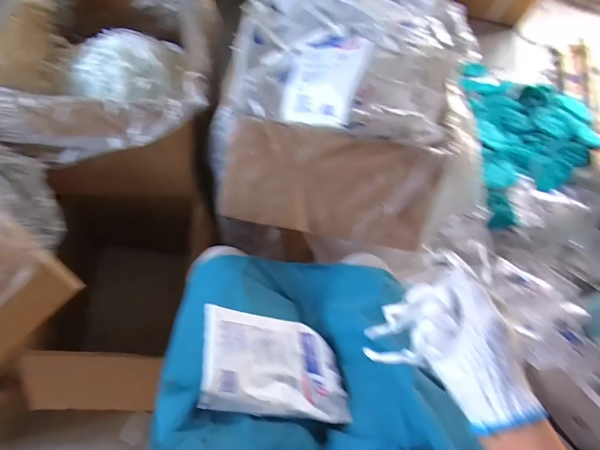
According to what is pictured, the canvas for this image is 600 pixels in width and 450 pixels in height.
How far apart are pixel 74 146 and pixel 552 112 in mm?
1579

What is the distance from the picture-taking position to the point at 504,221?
1191 millimetres

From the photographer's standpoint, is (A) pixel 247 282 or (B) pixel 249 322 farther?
(A) pixel 247 282

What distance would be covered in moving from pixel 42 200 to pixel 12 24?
50.3 cm

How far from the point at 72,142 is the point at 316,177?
17.91 inches

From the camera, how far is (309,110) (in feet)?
2.114

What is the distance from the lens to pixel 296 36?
2.234 ft

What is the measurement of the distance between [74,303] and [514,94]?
1.587 metres

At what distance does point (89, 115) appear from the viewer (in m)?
0.632

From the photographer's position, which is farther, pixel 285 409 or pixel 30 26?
pixel 30 26

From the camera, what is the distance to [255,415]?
42.7 centimetres

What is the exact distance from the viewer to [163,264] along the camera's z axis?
1.022 metres

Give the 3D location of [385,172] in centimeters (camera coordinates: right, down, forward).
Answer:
(14.8, -9.2, 67.5)

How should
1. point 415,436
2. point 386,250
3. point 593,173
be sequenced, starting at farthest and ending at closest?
point 593,173 → point 386,250 → point 415,436

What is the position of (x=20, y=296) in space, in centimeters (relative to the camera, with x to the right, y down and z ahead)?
(-38.8, 9.9, 47.7)

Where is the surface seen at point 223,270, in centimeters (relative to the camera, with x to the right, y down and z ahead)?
(-11.4, 6.8, 54.0)

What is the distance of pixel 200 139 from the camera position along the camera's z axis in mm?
766

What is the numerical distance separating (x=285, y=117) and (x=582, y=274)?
126.1 centimetres

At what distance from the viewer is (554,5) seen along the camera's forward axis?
1.931 metres

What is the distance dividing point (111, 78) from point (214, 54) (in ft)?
0.986

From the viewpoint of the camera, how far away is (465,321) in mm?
364

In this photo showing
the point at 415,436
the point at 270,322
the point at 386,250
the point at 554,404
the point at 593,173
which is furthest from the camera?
the point at 593,173

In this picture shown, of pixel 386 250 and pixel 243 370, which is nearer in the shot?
pixel 243 370
